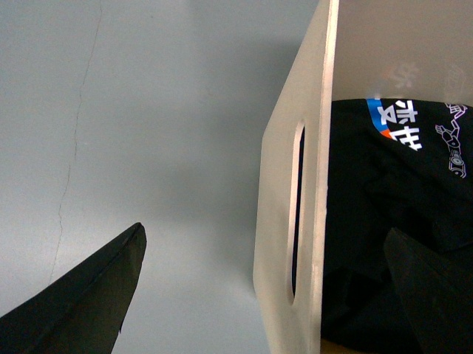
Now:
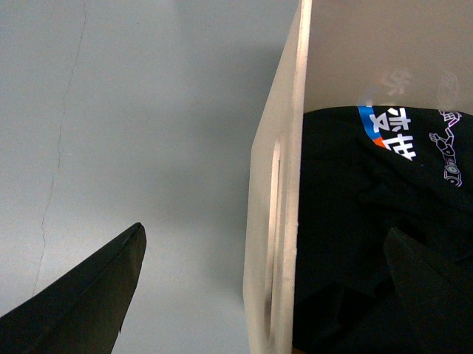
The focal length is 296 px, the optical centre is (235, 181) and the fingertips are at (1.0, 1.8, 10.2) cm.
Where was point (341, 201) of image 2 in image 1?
[350, 191]
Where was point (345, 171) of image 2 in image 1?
[354, 161]
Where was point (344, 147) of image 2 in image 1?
[352, 138]
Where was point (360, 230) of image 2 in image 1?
[367, 219]
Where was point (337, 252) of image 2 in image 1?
[345, 240]
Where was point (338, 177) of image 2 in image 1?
[347, 167]
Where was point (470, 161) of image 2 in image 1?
out of view
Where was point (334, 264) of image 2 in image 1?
[342, 251]
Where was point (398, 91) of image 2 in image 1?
[406, 85]
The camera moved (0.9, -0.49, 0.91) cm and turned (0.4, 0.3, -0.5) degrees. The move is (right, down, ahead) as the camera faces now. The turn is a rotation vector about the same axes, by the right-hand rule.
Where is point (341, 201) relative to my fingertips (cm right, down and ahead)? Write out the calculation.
Match in image 1: (350, 191)
Lens distortion: small
Corrected for the turn = (350, 191) rotated by (-0.4, -0.3, 0.5) degrees = (348, 194)
Parallax in x = 348 - 341 = 7 px, too small to triangulate
Depth by eye ≈ 24.8 cm
Right of the camera = (x - centre x) · depth / focal length = (341 - 235) · 24.8 / 296 = 8.9 cm
Down from the camera = (y - centre y) · depth / focal length = (201 - 181) · 24.8 / 296 = 1.7 cm
Offset = (right, down, depth) - fingertips = (8.9, 1.7, 24.8) - (1.0, 1.8, 10.2) = (7.9, -0.1, 14.6) cm
Between the fingers? no
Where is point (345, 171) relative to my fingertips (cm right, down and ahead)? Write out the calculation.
Match in image 1: (354, 161)
Lens distortion: small
Corrected for the turn = (354, 161) rotated by (-0.4, -0.3, 0.5) degrees = (352, 164)
Parallax in x = 352 - 345 = 7 px, too small to triangulate
Depth by eye ≈ 25.3 cm
Right of the camera = (x - centre x) · depth / focal length = (345 - 235) · 25.3 / 296 = 9.4 cm
Down from the camera = (y - centre y) · depth / focal length = (171 - 181) · 25.3 / 296 = -0.9 cm
Offset = (right, down, depth) - fingertips = (9.4, -0.9, 25.3) - (1.0, 1.8, 10.2) = (8.4, -2.7, 15.1) cm
Between the fingers? no
